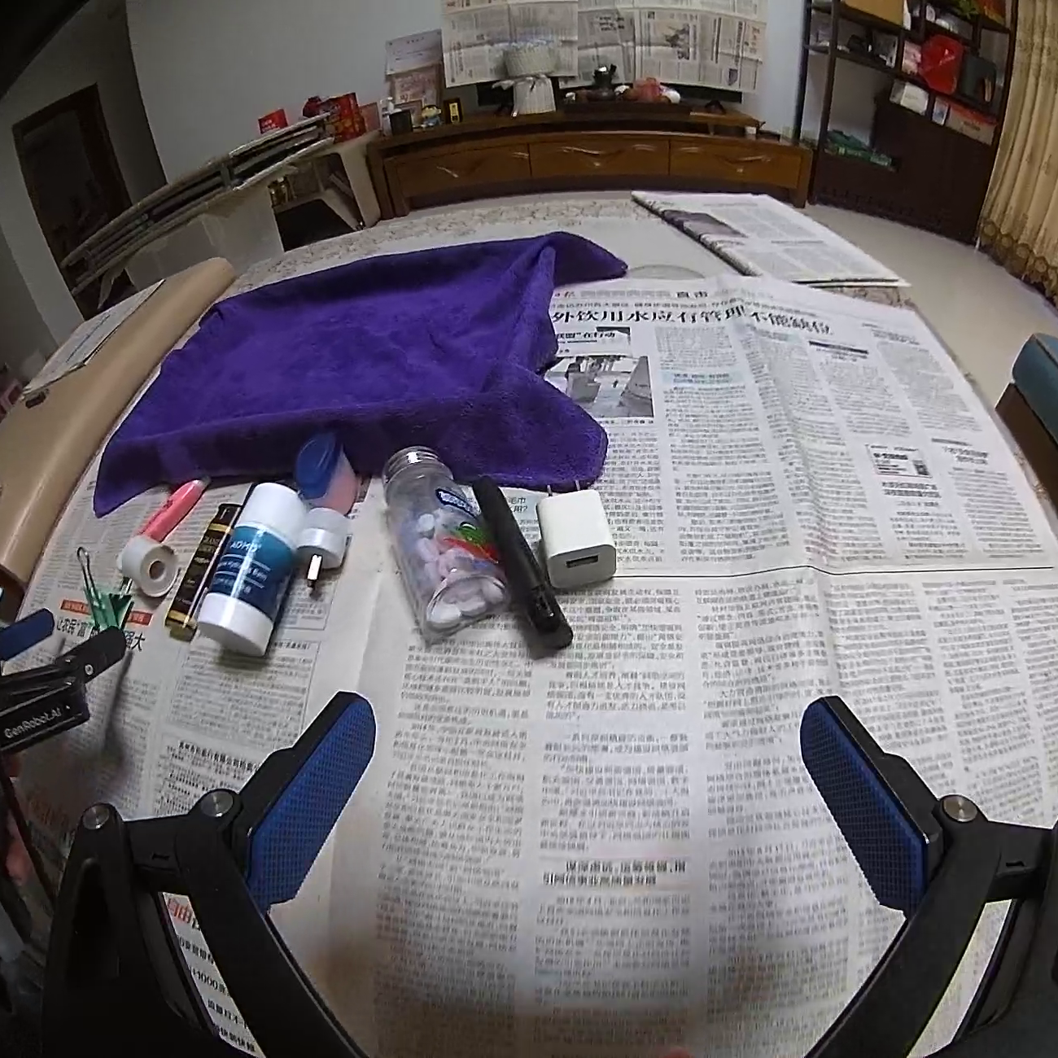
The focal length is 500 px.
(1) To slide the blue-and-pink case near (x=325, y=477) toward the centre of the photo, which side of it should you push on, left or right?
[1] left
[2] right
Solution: 1
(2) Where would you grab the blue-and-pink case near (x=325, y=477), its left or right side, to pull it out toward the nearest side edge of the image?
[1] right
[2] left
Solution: 2
